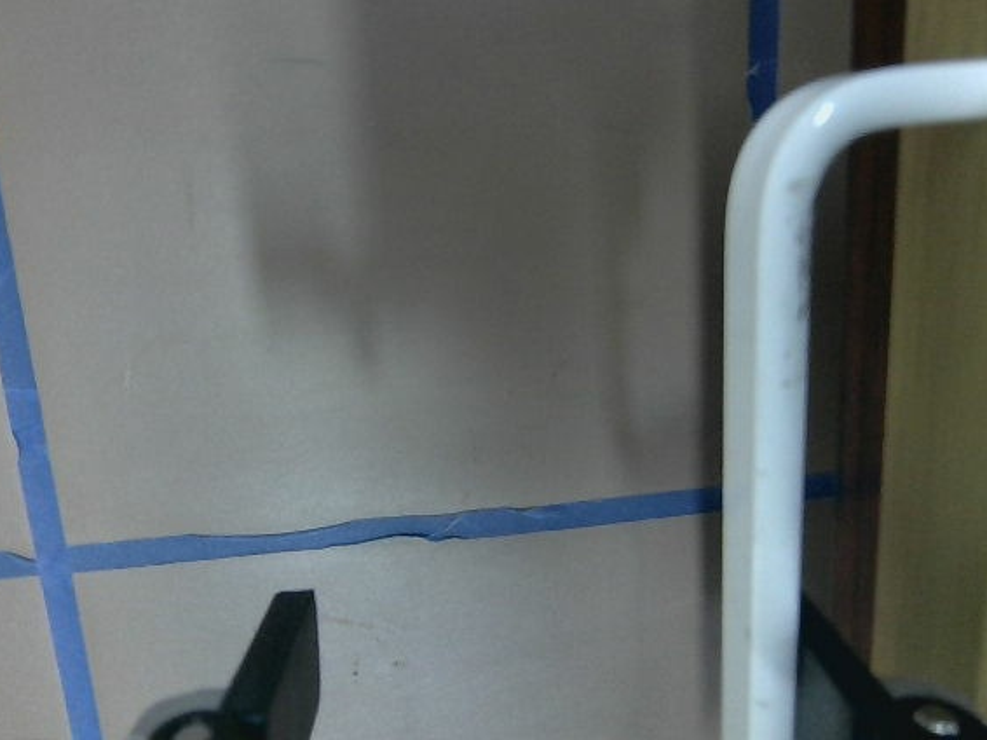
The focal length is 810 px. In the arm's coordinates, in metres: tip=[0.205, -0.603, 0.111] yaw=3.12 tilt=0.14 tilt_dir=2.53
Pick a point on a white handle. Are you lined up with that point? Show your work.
White handle: at (804, 130)
Where the gripper would land: (466, 428)
Offset right in the image ≈ 0.048 m
Offset up in the image ≈ 0.092 m
Image right, in the arm's axes = (cos(yaw), sin(yaw)) = (cos(3.12), sin(3.12)) = (-1.000, 0.022)
Image up, in the arm's axes = (-sin(yaw), cos(yaw)) = (-0.022, -1.000)
Move = offset right × image right + offset up × image up = 0.048 × (-1.000, 0.022) + 0.092 × (-0.022, -1.000) = (-0.050, -0.091) m
New position = tip + move = (0.205, -0.603) + (-0.050, -0.091) = (0.155, -0.694) m
Length of the move = √((-0.050)² + (-0.091)²) = 0.104 m
Lined up (within 0.02 m)? 0.104 ≥ 0.02, so no
